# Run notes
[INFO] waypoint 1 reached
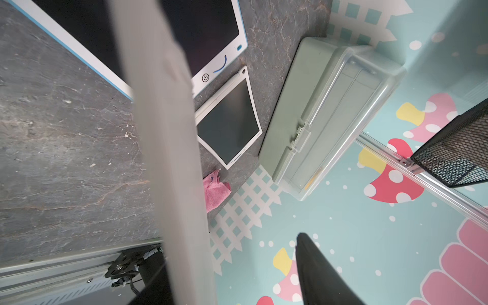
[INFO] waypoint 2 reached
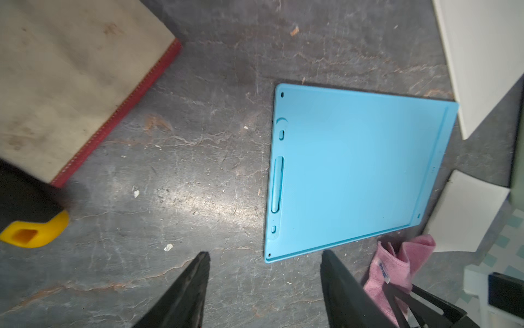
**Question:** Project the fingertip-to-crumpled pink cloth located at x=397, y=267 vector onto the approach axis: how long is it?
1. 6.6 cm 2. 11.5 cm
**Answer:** 2

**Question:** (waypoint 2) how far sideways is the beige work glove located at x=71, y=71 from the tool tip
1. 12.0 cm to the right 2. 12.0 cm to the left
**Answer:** 2

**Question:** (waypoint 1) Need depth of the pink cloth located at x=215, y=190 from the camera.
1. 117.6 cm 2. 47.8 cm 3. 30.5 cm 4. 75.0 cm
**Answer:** 2

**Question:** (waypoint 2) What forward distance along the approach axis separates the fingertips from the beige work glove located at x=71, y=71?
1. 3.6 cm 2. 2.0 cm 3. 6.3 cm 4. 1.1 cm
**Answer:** 3

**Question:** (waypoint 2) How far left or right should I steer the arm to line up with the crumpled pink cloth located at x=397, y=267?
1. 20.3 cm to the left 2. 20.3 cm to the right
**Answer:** 2

